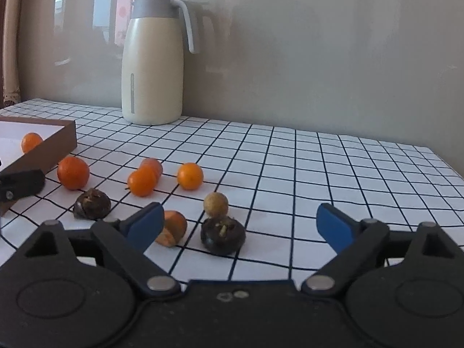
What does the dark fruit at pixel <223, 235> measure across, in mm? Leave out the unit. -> 39
